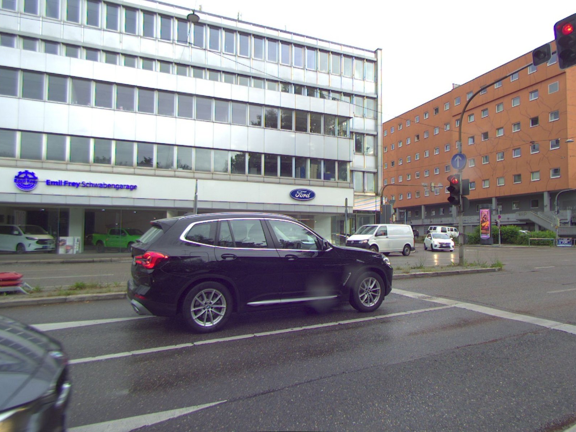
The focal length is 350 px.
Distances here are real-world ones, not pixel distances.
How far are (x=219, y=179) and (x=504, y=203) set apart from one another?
179ft

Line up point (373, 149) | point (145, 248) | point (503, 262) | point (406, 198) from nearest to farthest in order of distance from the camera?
point (145, 248), point (503, 262), point (373, 149), point (406, 198)

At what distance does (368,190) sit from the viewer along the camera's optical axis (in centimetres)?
3401

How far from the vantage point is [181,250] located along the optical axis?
487 cm

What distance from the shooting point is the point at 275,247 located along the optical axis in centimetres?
543

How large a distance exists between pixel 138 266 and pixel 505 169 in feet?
211

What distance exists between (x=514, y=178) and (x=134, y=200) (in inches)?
2224

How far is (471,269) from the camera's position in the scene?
39.9 ft

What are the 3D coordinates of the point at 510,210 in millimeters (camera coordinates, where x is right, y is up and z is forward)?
(35219, 782, 55628)

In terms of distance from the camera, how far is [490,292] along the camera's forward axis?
7841 mm

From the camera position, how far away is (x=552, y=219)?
39.9 m

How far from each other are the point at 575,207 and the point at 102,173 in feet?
195

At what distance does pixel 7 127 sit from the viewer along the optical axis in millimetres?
20909

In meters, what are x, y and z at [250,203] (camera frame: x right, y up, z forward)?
(-2.72, 0.86, 25.78)

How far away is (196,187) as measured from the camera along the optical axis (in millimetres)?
24440

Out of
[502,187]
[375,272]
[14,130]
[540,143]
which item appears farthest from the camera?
[502,187]

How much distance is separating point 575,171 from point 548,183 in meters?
3.48

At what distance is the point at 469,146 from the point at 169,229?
6873 cm

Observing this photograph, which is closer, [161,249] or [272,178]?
[161,249]

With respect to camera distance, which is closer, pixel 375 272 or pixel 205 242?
pixel 205 242

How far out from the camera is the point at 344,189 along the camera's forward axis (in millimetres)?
28620

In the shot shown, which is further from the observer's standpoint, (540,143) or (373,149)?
(540,143)

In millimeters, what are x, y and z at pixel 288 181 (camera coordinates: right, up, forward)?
(6, 2505, 26881)
